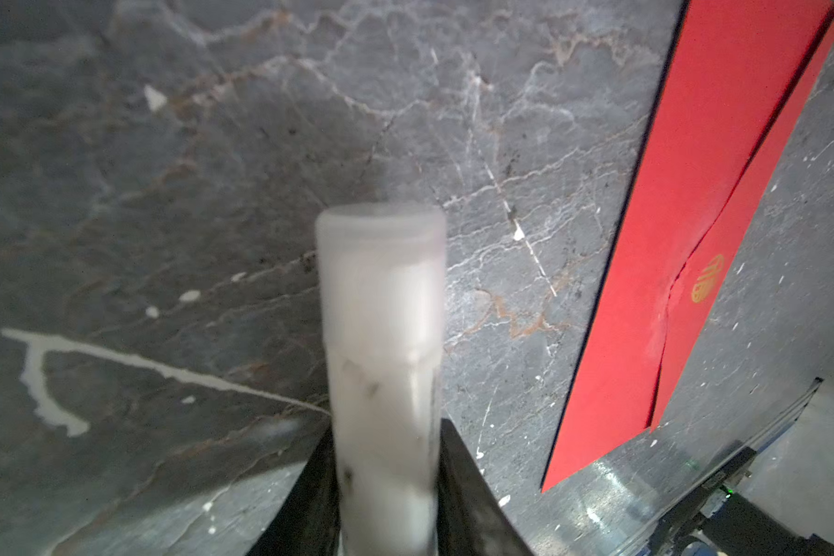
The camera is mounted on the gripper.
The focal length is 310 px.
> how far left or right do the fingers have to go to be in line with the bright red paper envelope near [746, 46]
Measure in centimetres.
13 cm right.
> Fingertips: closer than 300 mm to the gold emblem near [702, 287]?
Yes.
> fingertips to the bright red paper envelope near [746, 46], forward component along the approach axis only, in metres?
~0.07 m.
